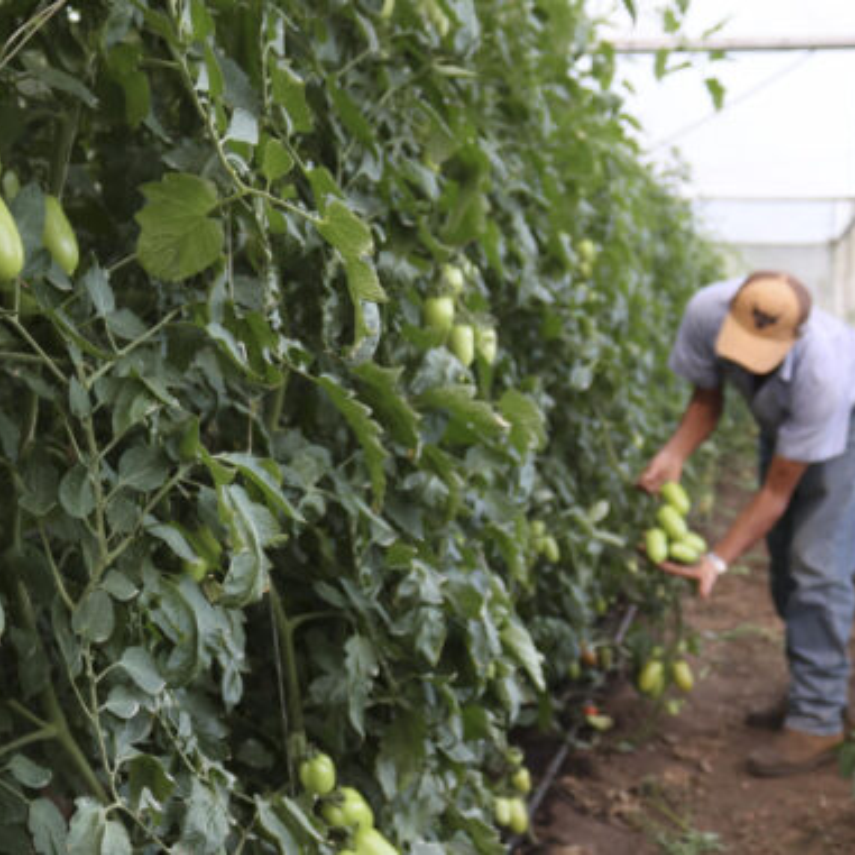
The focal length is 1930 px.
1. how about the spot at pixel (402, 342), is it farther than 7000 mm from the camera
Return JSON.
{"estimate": false}
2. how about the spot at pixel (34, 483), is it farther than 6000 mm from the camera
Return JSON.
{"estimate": false}
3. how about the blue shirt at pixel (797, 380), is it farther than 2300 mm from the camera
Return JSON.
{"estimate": true}
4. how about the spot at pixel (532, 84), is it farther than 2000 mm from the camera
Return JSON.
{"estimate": true}
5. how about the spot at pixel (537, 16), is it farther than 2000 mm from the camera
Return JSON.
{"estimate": true}
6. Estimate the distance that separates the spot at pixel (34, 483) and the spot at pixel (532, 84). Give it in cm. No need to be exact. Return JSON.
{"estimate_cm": 158}
